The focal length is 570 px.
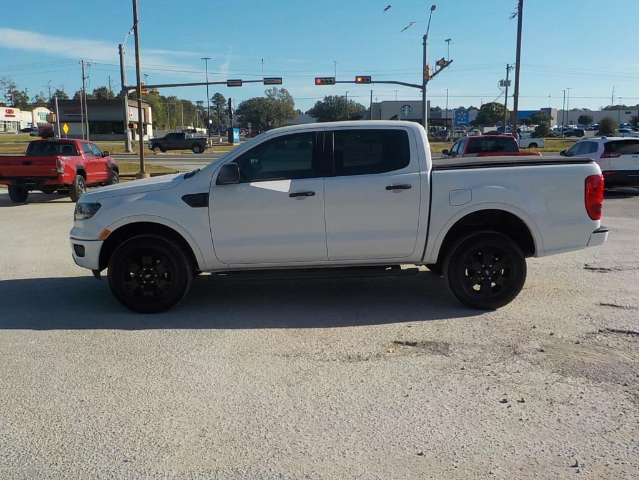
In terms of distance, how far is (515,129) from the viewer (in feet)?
115

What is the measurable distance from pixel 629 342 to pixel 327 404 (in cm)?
293

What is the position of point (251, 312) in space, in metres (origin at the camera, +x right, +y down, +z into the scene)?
(-0.73, 0.78, 6.09)

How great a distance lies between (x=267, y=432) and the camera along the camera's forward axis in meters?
3.62

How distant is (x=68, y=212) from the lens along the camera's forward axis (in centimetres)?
1428

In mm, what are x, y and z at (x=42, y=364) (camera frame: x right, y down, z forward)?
(-2320, 1036, 4738)

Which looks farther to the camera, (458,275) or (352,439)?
(458,275)

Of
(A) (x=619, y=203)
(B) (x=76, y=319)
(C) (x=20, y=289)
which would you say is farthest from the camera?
(A) (x=619, y=203)

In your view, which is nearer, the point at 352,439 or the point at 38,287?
the point at 352,439

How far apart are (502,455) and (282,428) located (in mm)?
1360

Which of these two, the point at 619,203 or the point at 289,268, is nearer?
the point at 289,268

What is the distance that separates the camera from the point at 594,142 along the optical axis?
16.1 meters

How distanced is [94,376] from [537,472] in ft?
10.8

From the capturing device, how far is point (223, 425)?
372 centimetres

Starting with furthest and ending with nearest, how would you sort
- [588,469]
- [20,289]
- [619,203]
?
[619,203] > [20,289] > [588,469]

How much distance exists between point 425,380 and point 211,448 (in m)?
1.75

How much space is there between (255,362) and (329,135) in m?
2.53

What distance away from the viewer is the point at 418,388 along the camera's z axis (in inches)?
166

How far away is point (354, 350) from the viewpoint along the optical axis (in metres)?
4.98

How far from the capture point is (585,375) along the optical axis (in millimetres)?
4402

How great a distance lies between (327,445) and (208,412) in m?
0.91

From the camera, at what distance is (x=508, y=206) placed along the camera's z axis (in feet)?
19.2

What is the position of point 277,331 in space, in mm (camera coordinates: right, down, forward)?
(-409, 888, 5504)
